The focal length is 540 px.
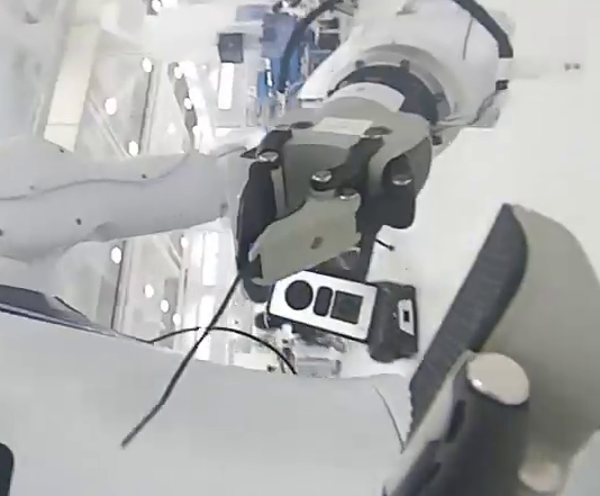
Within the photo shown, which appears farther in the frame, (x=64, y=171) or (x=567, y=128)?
(x=567, y=128)

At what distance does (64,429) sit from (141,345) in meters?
0.085

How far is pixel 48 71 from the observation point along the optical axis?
4.742 metres

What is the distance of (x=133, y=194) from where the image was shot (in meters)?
0.465

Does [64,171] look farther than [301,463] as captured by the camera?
Yes

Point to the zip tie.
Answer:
(182, 359)

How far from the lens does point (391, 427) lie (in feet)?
1.363

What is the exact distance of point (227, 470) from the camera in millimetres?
361

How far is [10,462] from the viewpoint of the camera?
0.305m

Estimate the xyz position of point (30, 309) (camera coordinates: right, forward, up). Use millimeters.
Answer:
(-209, 404, -52)

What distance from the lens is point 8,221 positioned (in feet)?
1.373

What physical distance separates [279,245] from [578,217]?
5.927 feet

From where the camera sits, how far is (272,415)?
400 mm

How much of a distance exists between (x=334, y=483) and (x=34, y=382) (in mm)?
207

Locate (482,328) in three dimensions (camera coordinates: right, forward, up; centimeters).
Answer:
(2.7, 9.2, -1.2)

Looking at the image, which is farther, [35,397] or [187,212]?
[187,212]

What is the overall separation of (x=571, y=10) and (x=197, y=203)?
1717 mm

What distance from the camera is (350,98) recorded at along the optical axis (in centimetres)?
29.2
